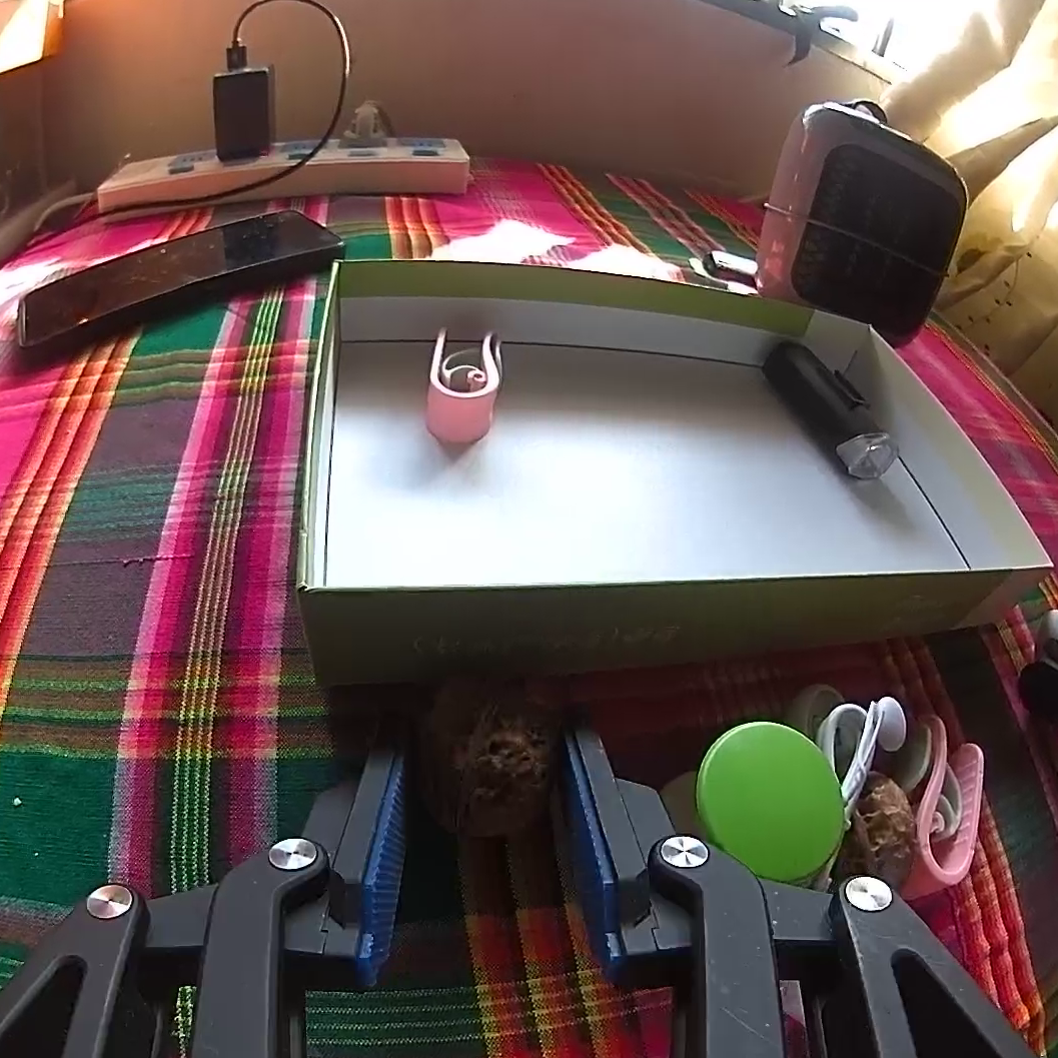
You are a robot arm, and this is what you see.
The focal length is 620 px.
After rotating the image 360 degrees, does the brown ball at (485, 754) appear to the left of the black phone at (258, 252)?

No.

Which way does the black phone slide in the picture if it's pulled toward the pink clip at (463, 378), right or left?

Right.

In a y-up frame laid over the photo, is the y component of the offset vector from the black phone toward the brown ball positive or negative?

Negative.

